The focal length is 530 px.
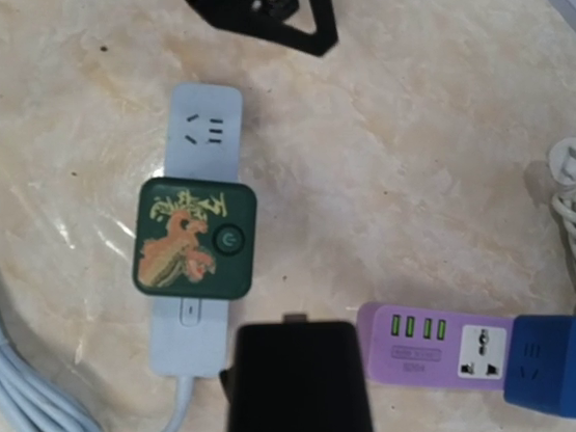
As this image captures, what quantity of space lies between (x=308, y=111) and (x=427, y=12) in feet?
0.426

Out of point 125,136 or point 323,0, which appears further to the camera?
point 125,136

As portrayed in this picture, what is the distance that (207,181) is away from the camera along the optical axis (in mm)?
251

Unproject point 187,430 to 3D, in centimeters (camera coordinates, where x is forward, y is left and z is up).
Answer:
(31.2, 6.3, -13.3)

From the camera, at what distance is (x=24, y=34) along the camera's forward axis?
0.324m

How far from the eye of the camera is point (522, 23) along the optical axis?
1.322 ft

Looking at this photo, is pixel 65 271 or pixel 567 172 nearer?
pixel 65 271

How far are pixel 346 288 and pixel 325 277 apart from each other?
0.051ft

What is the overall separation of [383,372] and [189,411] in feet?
0.399

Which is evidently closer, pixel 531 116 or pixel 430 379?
pixel 430 379

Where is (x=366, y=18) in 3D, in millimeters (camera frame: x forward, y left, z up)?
(374, -58, 146)

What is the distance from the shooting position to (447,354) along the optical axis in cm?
32.0

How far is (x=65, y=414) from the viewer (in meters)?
0.274

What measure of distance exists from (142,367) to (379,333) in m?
0.146

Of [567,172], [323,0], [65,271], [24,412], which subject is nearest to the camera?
[323,0]

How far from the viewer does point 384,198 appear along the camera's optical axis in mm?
358

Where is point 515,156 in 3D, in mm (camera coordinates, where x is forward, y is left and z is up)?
(384, -173, 45)

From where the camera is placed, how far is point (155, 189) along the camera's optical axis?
0.243 m

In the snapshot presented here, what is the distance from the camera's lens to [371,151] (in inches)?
14.18

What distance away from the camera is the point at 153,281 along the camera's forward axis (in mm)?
238

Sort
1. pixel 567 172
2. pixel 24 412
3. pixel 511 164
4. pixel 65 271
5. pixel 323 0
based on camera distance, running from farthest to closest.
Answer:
pixel 511 164 > pixel 567 172 > pixel 65 271 > pixel 24 412 > pixel 323 0

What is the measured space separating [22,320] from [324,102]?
24.2 centimetres

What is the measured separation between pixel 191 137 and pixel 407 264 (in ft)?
0.544
